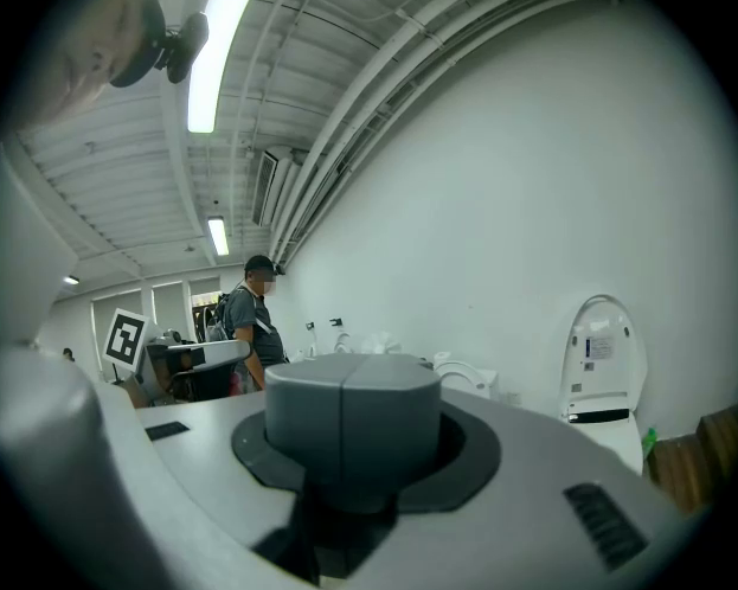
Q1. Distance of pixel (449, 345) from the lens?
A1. Somewhere near 116.8 centimeters.

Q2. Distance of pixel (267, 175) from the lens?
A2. Somewhere near 146.7 centimeters.

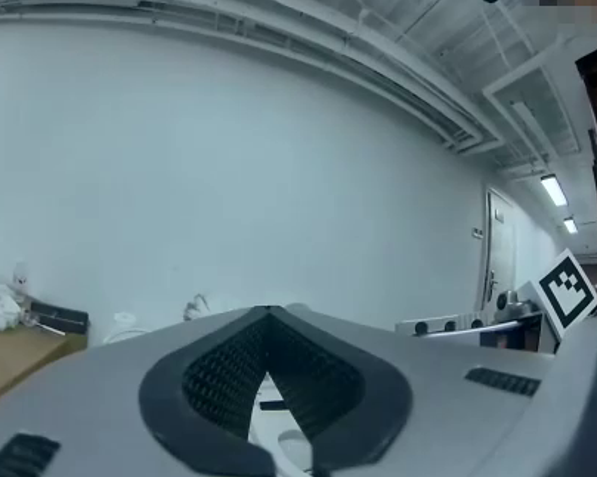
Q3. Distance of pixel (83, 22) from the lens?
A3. Somewhere near 68.2 centimeters.

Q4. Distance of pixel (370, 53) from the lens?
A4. Somewhere near 116.7 centimeters.

